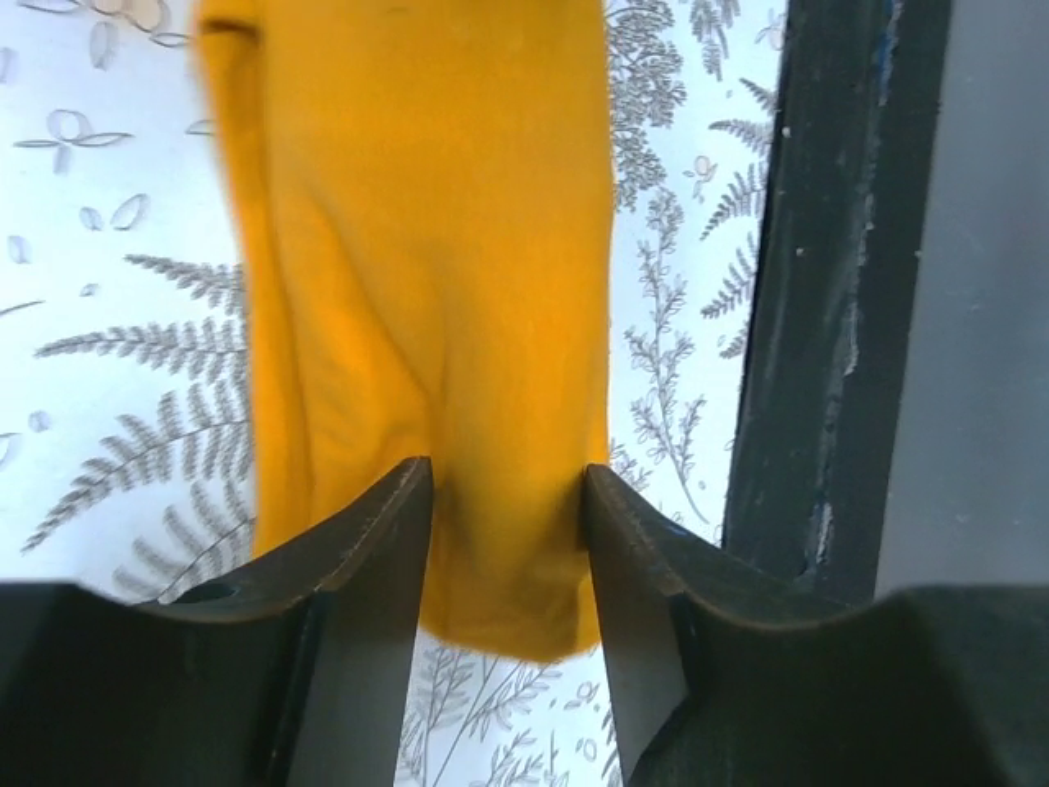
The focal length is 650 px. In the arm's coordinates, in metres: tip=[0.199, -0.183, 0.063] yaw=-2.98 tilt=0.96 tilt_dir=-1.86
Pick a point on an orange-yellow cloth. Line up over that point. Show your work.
Orange-yellow cloth: at (417, 154)
Going straight down, the gripper lands at: (505, 477)
Offset right in the picture ≈ -0.021 m
Offset up in the picture ≈ 0.071 m
Picture right, in the arm's axes = (cos(yaw), sin(yaw)) = (cos(-2.98), sin(-2.98)) = (-0.987, -0.161)
Picture up, in the arm's axes = (-sin(yaw), cos(yaw)) = (0.161, -0.987)
Move = offset right * picture right + offset up * picture up = -0.021 * (-0.987, -0.161) + 0.071 * (0.161, -0.987) = (0.032, -0.067) m
New position = tip + move = (0.199, -0.183) + (0.032, -0.067) = (0.231, -0.250) m
Distance to move = sqrt(0.032^2 + (-0.067)^2) = 0.074 m
Lined up to begin with (within 0.02 m)? 0.074 >= 0.02, so no
